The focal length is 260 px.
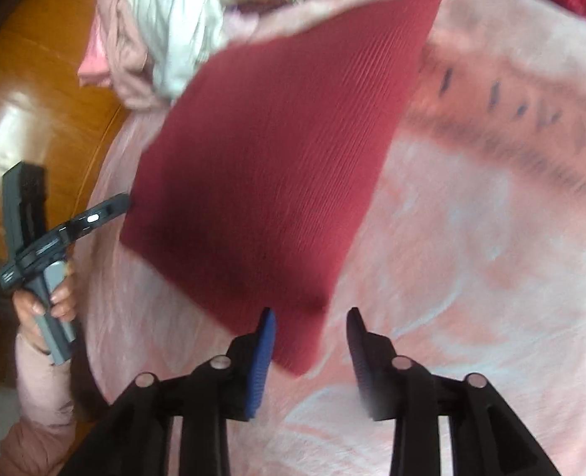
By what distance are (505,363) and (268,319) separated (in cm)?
14.6

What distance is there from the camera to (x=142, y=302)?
29.3 cm

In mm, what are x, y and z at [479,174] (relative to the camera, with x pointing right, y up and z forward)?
(126, 46, 137)

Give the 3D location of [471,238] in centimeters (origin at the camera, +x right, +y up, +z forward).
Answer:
(11.3, 0.1, 13.4)

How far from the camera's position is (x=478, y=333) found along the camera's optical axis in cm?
11.8

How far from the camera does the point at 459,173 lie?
0.478 feet

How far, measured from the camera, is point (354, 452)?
130 mm

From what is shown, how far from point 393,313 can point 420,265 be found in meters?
0.035

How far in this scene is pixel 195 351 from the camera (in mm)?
221

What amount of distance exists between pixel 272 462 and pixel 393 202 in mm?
231

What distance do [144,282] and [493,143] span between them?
0.400 meters

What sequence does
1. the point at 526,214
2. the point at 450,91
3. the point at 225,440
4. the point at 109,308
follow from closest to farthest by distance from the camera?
the point at 225,440 < the point at 526,214 < the point at 450,91 < the point at 109,308

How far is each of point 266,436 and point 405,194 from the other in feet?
0.710

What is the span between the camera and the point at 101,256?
1.391ft

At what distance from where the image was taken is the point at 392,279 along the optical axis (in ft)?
0.510

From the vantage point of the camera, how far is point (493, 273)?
0.121m

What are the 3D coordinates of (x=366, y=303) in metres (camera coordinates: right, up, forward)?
(0.047, -0.042, 0.157)

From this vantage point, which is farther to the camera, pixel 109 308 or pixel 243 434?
pixel 109 308

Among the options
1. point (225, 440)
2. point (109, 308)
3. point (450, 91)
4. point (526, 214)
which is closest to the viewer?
point (225, 440)

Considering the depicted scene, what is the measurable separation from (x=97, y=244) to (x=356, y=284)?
569 millimetres

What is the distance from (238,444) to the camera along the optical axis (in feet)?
0.567

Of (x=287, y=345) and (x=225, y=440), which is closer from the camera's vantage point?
(x=225, y=440)
